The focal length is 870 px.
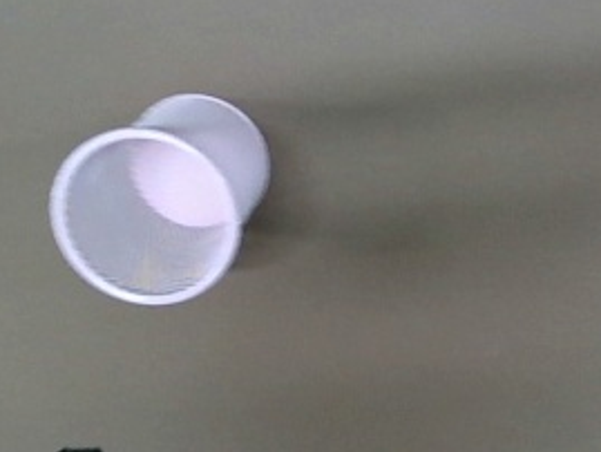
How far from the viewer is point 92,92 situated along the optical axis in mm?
514

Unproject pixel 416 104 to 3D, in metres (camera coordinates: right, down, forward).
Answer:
(0.066, -0.069, 0.485)

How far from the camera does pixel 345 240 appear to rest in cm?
52.4

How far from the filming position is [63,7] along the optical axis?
497mm

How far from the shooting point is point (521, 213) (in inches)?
19.67

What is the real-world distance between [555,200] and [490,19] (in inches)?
4.46

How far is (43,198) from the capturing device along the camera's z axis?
1.787 ft

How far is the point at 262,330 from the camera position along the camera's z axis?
1.824 ft

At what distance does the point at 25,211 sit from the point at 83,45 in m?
0.112

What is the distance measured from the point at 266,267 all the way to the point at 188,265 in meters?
0.078

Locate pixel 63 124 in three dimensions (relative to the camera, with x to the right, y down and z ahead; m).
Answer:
(-0.137, -0.061, 0.524)

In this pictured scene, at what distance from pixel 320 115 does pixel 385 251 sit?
0.301 feet

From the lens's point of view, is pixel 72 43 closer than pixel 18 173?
Yes

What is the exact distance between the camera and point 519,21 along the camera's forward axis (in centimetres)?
45.8

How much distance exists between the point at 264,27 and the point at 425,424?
0.270 m

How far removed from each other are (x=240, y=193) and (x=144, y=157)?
0.072 meters

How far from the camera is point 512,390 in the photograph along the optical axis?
1.787 feet

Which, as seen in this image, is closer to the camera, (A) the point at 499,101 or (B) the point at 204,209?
(A) the point at 499,101

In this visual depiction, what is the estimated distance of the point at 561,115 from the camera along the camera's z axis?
473mm

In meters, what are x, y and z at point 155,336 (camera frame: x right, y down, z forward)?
(-0.089, 0.068, 0.570)

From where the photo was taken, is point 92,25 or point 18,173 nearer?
point 92,25
